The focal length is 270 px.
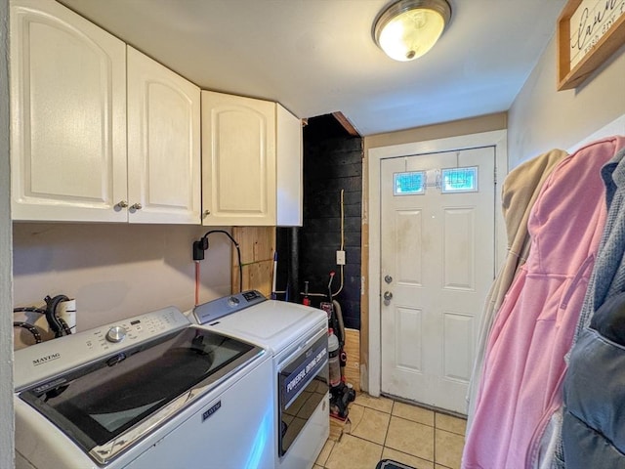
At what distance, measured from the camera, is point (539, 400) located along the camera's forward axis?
22.8 inches

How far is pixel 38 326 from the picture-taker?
41.4 inches

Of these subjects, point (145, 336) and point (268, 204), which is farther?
point (268, 204)

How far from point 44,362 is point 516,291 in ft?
4.91

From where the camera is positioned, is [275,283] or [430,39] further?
[275,283]

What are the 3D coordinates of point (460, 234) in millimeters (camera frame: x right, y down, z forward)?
(1094, 4, 1981)

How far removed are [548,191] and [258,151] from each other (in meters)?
1.31

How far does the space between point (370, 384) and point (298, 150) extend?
1.98 m

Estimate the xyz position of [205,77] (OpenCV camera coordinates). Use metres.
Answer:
(-0.53, -0.77, 1.32)

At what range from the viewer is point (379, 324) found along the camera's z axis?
7.36ft

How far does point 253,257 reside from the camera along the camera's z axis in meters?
2.09

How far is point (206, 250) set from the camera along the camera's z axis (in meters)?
1.77

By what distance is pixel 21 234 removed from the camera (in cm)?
101

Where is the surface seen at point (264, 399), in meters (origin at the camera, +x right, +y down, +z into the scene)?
(-0.20, 0.69, 1.12)

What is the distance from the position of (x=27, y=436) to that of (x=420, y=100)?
83.4 inches

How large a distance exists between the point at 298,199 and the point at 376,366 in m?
1.54

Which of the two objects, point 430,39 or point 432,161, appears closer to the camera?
point 430,39

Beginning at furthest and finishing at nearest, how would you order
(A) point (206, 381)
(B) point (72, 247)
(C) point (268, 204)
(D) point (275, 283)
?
(D) point (275, 283)
(C) point (268, 204)
(B) point (72, 247)
(A) point (206, 381)

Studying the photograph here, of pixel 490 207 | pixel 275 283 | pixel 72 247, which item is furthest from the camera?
pixel 275 283

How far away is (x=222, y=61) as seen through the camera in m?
1.20

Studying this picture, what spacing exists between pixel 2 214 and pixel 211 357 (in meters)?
0.96

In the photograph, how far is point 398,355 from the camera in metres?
2.20

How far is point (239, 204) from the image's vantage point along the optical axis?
1.50 metres
